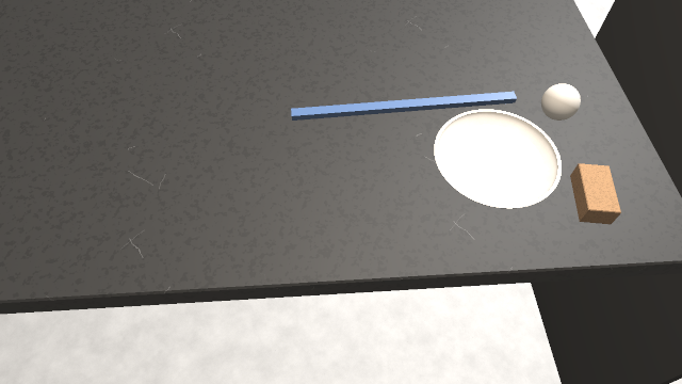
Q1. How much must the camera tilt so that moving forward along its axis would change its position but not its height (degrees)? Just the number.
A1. 56

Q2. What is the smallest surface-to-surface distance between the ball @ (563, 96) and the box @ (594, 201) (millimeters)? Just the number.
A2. 72

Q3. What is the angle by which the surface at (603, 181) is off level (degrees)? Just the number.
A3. 0

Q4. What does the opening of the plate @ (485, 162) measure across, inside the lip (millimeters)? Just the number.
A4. 133

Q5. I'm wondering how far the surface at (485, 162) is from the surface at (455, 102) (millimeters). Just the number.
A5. 91

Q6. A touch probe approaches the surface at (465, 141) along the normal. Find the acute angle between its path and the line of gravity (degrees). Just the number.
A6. 0

